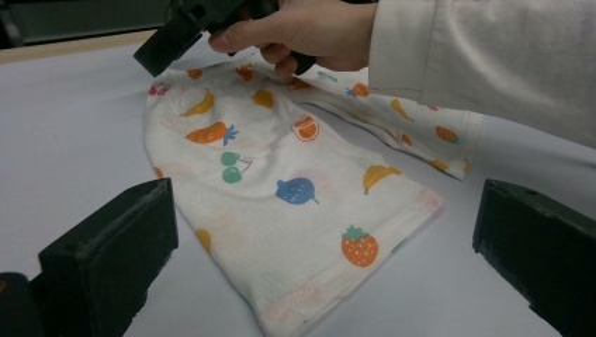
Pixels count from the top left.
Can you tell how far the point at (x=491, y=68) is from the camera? 21.8cm.
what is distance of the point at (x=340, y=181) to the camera 23.3cm.
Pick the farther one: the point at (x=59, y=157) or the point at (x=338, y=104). The point at (x=338, y=104).
